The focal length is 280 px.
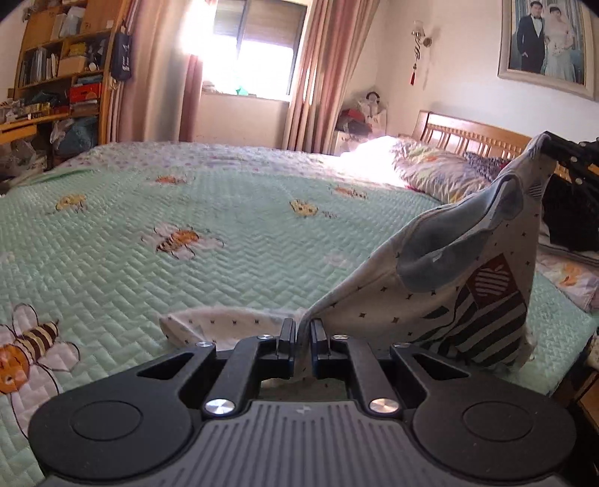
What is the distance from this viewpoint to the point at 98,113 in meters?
1.49

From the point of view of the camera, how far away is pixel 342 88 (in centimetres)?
229.5

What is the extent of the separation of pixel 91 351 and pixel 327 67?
2.77 metres

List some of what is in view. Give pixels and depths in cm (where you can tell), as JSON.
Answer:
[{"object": "shirt", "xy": [430, 295]}, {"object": "framed photograph", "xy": [548, 41]}, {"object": "bright window", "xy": [261, 49]}, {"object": "wooden headboard", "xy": [476, 136], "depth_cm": 141.9}, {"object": "grey collar", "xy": [460, 239]}, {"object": "sleeve", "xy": [221, 326]}]

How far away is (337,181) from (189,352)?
1.05 m

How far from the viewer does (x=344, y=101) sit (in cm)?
245.0

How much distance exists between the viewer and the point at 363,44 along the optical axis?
2.15 meters

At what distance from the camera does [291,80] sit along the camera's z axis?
271.8cm

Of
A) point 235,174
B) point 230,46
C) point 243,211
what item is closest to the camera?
point 243,211

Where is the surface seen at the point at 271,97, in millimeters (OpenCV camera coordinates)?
(-297, -1544, 2348)

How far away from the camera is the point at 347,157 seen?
6.113 ft

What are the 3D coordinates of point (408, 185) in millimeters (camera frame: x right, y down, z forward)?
(541, -376, 1332)

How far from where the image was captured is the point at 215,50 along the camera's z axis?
7.755ft

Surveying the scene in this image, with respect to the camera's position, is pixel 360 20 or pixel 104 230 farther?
pixel 360 20

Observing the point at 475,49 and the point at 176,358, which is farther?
the point at 475,49

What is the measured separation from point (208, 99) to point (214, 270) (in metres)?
2.37

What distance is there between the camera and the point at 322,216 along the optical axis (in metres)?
0.66

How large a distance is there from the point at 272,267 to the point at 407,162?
1.27 meters
